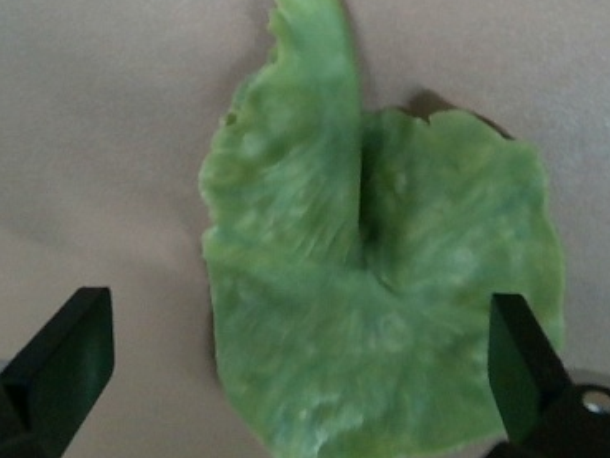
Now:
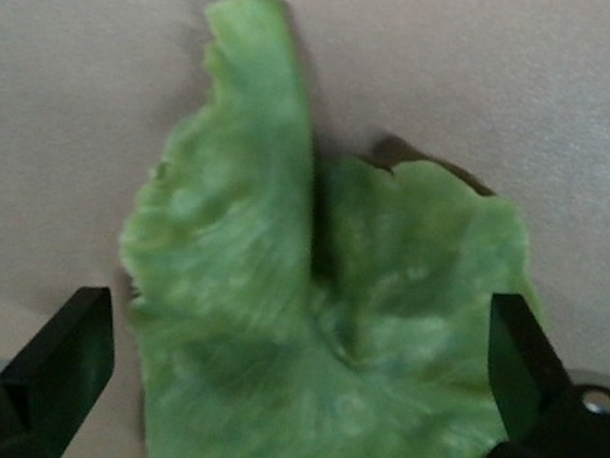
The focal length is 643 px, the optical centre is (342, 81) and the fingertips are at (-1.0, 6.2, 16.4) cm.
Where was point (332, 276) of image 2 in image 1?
[377, 210]
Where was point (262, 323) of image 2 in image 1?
[316, 249]
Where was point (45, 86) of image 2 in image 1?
[129, 48]
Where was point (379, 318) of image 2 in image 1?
[417, 248]
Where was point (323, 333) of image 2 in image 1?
[369, 260]
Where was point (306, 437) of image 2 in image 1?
[354, 351]
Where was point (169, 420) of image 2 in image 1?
[236, 336]
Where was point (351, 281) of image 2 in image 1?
[393, 215]
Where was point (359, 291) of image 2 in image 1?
[400, 224]
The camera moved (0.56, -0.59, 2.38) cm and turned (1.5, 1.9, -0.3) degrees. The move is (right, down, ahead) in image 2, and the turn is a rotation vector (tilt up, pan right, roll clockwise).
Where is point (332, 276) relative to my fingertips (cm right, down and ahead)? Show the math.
Match in image 1: (377, 210)
Lens distortion: small
Corrected for the turn = (377, 210) rotated by (-1.5, -1.9, 0.3) degrees = (355, 228)
Shift in y = 228 − 276 = -48 px
Pixels from centre = 228 − 81 = 147 px
Depth = (focal length × move down − pixels from centre × move ahead) ÷ shift = (643 × (-0.59) − 147 × 2.38) ÷ (-48) = (-379.37 − 349.86) ÷ (-48) = -729.23 ÷ (-48) = 15.2 cm
Right of the camera = (x − centre x) × depth ÷ focal length = (332 − 342) × 15.2 ÷ 643 = -0.2 cm
Down from the camera = (y − centre y) × depth ÷ focal length = (276 − 81) × 15.2 ÷ 643 = 4.6 cm
From the fingertips = (right, down, depth) − fingertips = (-0.2, 4.6, 15.2) − (-1.0, 6.2, 16.4) = (0.8, -1.6, -1.2) cm
Between the fingers? maybe
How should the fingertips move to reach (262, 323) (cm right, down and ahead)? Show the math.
Match in image 1: (316, 249)
Lens distortion: small
Corrected for the turn = (316, 249) rotated by (-1.5, -1.9, 0.3) degrees = (293, 267)
Shift in y = 267 − 323 = -56 px
Pixels from centre = 267 − 81 = 186 px
Depth = (focal length × move down − pixels from centre × move ahead) ÷ shift = (643 × (-0.59) − 186 × 2.38) ÷ (-56) = (-379.37 − 442.68) ÷ (-56) = -822.05 ÷ (-56) = 14.7 cm
Right of the camera = (x − centre x) × depth ÷ focal length = (262 − 342) × 14.7 ÷ 643 = -1.8 cm
Down from the camera = (y − centre y) × depth ÷ focal length = (323 − 81) × 14.7 ÷ 643 = 5.5 cm
From the fingertips = (right, down, depth) − fingertips = (-1.8, 5.5, 14.7) − (-1.0, 6.2, 16.4) = (-0.8, -0.7, -1.7) cm
Between the fingers? yes
